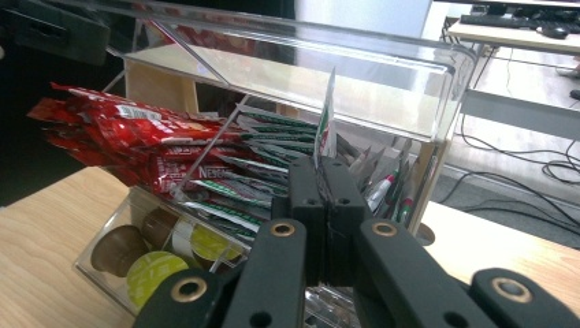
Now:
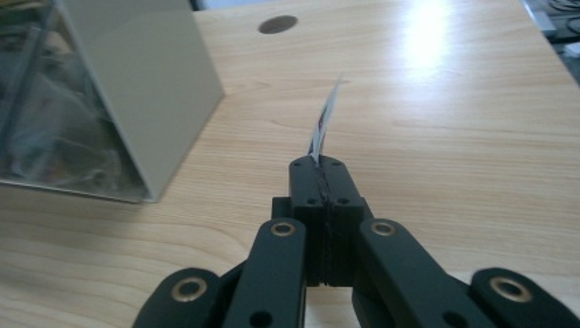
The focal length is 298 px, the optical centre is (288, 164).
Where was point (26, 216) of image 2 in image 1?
out of view
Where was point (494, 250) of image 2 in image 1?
out of view
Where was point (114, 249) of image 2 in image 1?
out of view
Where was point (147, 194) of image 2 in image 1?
out of view
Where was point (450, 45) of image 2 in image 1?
out of view
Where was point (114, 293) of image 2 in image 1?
out of view
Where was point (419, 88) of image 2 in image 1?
out of view
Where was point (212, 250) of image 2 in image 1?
out of view
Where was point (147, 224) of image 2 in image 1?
out of view
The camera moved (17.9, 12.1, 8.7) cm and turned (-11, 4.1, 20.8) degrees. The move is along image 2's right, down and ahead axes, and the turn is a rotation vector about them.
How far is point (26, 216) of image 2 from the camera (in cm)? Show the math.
Same point in image 1: out of view, so can't triangulate
Estimated depth ≈ 21.9 cm
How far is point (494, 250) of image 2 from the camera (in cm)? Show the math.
Same point in image 1: out of view, so can't triangulate
Estimated depth ≈ 14.2 cm
